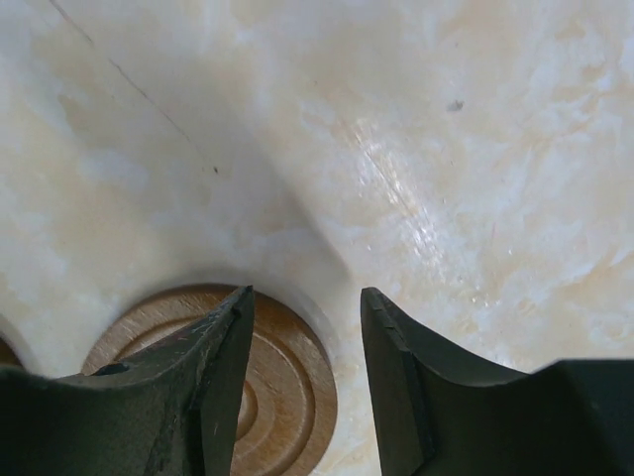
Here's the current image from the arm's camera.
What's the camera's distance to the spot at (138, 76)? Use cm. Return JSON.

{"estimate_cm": 14.0}

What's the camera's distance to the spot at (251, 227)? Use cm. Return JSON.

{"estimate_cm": 15.7}

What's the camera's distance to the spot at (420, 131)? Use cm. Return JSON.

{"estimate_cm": 15.4}

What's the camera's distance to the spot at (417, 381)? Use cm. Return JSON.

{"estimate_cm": 7.0}

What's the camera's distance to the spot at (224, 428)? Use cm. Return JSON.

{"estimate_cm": 10.1}

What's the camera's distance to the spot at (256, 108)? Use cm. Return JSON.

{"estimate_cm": 14.6}

